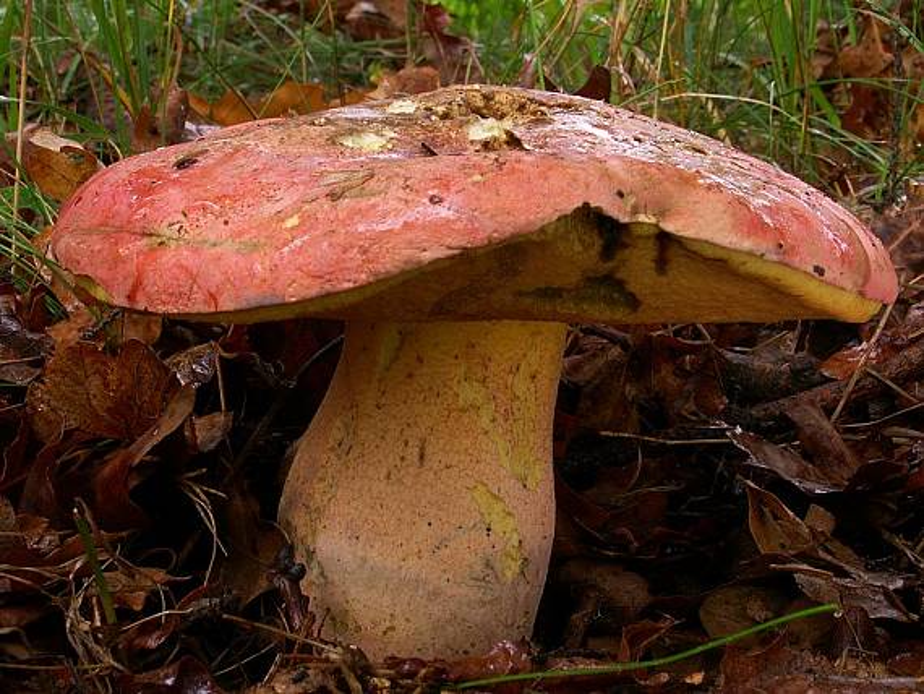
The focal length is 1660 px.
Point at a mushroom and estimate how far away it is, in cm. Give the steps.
Location: (454, 313)
Endpoints: (78, 281), (876, 242)
Span in pixels = √((876 − 78)² + (281 − 242)²) = 799 px
True span ≈ 13.1 cm
Depth = focal length × true span ÷ span in pixels = 1660 × 13.1 ÷ 799 = 27.2 cm
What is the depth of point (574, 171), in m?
0.248
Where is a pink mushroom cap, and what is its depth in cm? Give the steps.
Location: (428, 203)
Endpoints: (59, 222), (843, 209)
Span in pixels = √((843 − 59)² + (222 − 209)²) = 784 px
True span ≈ 12.1 cm
Depth = focal length × true span ÷ span in pixels = 1660 × 12.1 ÷ 784 = 25.6 cm
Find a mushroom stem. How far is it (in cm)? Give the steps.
Location: (428, 487)
Endpoints: (393, 652), (467, 325)
Span in pixels = √((467 − 393)² + (652 − 325)²) = 335 px
True span ≈ 6.1 cm
Depth = focal length × true span ÷ span in pixels = 1660 × 6.1 ÷ 335 = 30.2 cm
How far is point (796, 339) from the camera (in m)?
0.414
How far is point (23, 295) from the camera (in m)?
0.375
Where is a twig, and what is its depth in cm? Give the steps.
Location: (861, 364)
Endpoints: (832, 424), (892, 304)
Span in pixels = √((892 − 832)² + (424 − 304)²) = 134 px
True span ≈ 3.0 cm
Depth = focal length × true span ÷ span in pixels = 1660 × 3.0 ÷ 134 = 37.2 cm
